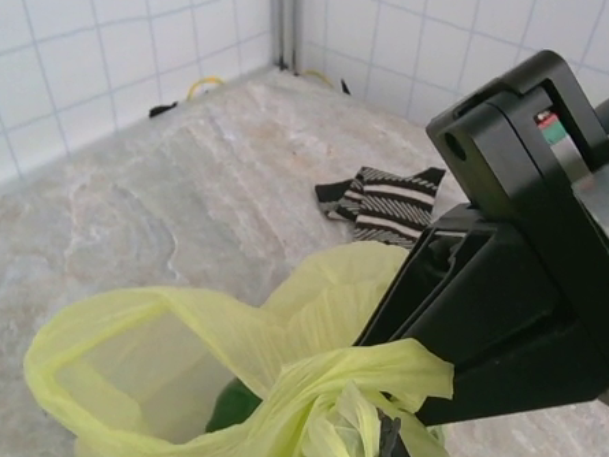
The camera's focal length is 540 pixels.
The range from the camera to the point at column 453, row 368 is 12.4 cm.
From the viewpoint of this photo, the point at column 271, row 25 is 86.8 cm away.
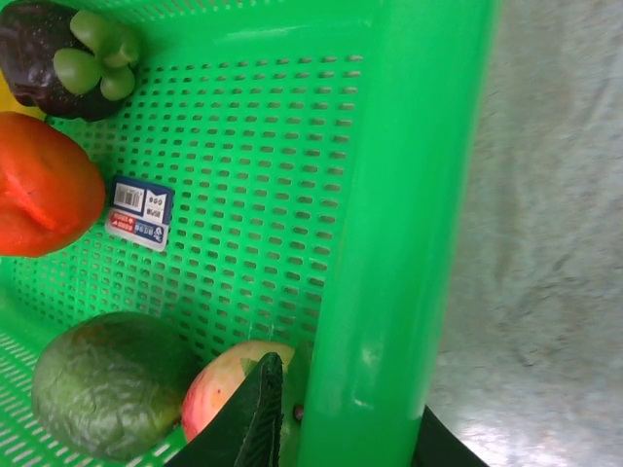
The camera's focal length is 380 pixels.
The range from the camera to the point at column 502, row 128 is 12.8 cm.
From the viewpoint of this photo, the point at column 162, row 264 is 20.5 cm away.
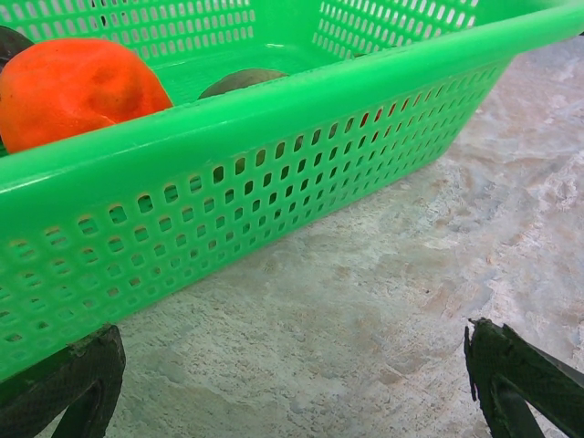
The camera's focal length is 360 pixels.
The range from the camera to the point at column 509, row 137 is 25.4 cm.
From the viewpoint of this photo, the point at column 158, row 239 is 11.0 cm away.
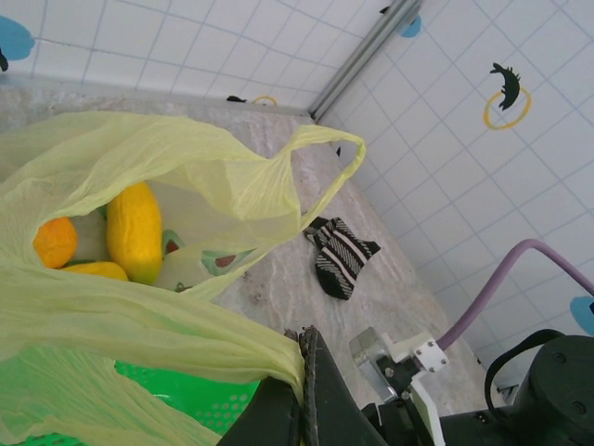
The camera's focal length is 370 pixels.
The range from the camera to the point at column 379, row 122 is 81.3 cm.
From the viewpoint of this photo, the point at column 376, row 112 is 81.5 cm away.
